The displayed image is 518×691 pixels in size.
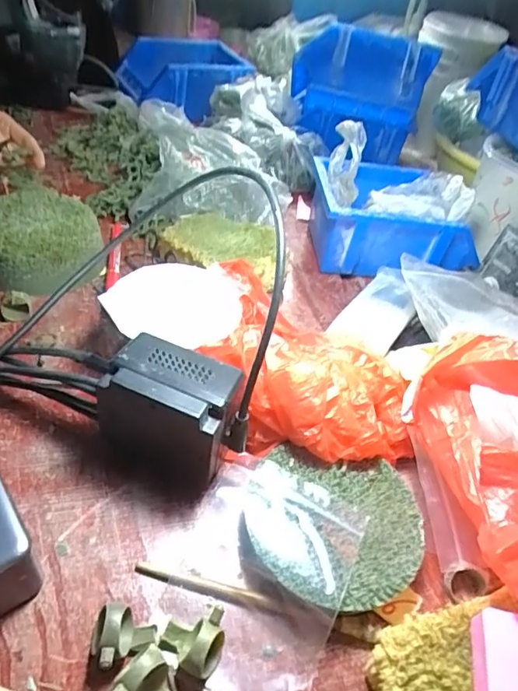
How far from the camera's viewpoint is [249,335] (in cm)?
33.4

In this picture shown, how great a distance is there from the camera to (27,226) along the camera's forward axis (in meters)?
0.421

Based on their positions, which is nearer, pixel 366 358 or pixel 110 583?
pixel 110 583

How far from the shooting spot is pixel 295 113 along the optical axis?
723mm

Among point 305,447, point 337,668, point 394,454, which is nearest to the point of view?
point 337,668

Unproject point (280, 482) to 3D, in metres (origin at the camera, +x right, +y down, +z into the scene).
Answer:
(0.013, 0.086, 0.310)

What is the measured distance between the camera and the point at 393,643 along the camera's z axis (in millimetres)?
243

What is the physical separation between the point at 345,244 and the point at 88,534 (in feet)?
1.172

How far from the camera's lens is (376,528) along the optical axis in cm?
29.9

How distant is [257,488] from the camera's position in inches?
12.10

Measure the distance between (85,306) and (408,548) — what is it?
314 mm

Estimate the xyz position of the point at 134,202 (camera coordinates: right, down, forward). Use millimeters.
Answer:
(-131, -149, 516)

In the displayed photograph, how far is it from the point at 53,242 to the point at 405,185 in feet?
1.253

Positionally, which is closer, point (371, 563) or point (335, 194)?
point (371, 563)

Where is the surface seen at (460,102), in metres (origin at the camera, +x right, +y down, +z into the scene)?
(0.278, -0.335, 0.679)

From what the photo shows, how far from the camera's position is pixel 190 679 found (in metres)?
0.251

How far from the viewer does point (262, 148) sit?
0.634 meters

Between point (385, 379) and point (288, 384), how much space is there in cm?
8.3

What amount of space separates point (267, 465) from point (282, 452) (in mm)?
15

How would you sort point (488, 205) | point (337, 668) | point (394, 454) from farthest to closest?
point (488, 205)
point (394, 454)
point (337, 668)

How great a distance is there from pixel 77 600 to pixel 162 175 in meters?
0.394

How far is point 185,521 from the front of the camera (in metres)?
0.308

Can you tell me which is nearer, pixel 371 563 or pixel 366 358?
pixel 371 563
